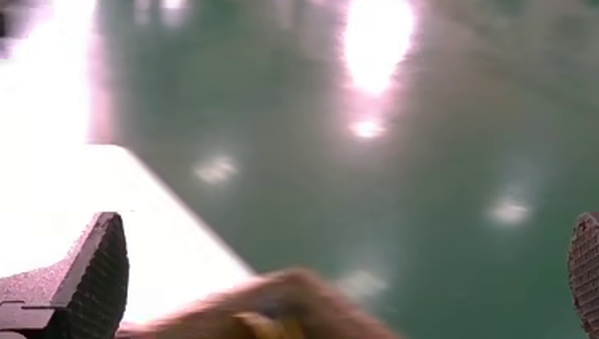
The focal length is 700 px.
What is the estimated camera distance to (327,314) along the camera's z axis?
0.488 meters

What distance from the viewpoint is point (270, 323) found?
0.457 meters

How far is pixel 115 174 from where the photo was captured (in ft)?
3.775

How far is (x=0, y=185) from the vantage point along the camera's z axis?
1113mm

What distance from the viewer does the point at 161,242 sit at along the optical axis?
983mm
